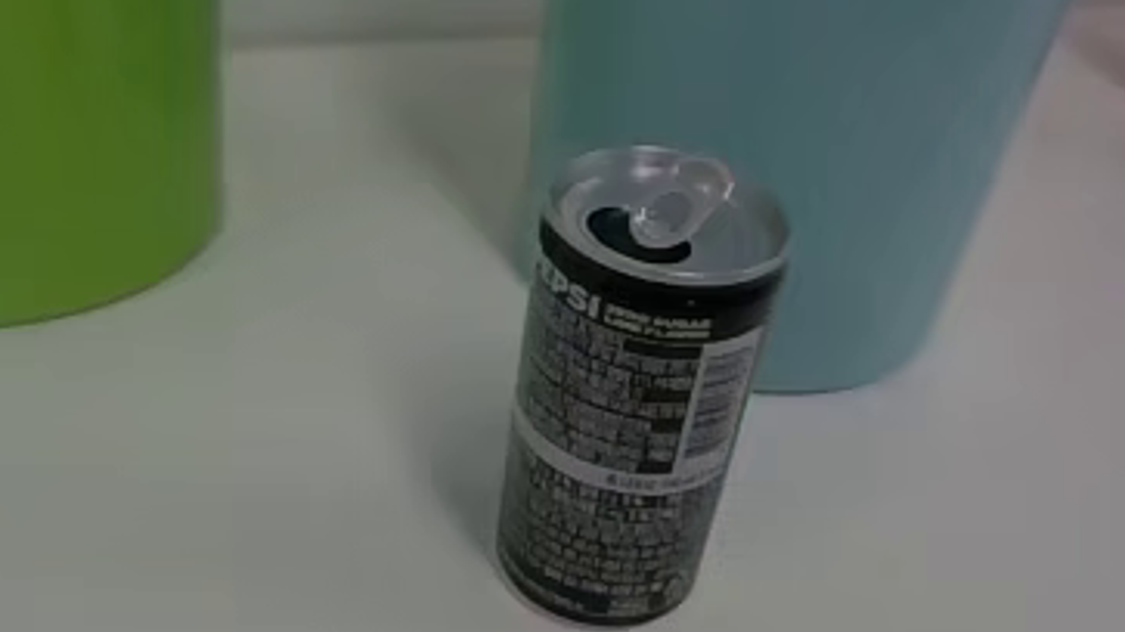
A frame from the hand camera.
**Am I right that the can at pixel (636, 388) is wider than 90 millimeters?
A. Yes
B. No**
B. No

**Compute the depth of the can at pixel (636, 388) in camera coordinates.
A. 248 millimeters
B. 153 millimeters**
A. 248 millimeters

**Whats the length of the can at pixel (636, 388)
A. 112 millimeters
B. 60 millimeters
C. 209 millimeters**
A. 112 millimeters

